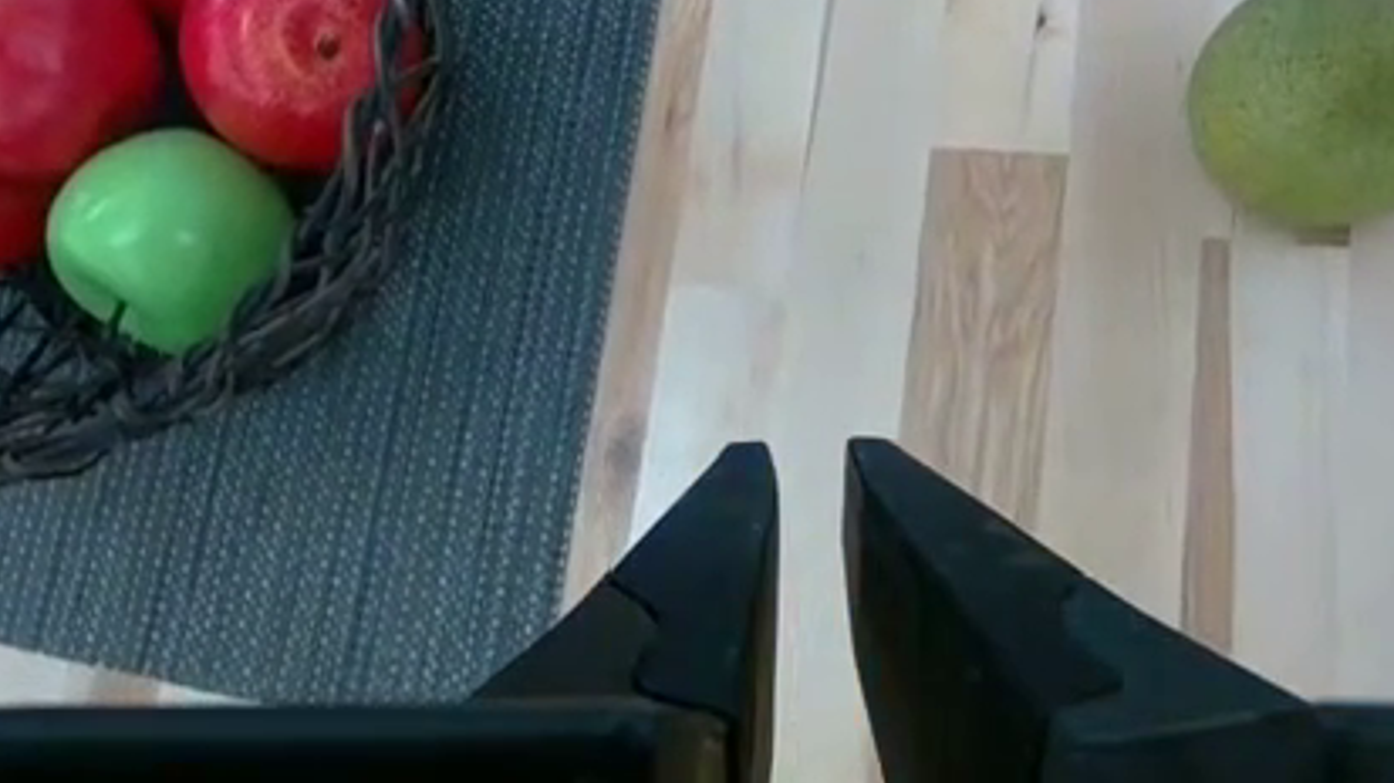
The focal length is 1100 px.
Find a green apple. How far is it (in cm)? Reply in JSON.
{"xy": [170, 221], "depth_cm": 36.1}
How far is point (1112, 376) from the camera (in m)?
0.354
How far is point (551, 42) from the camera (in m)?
0.432
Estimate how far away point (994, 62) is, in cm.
38.7
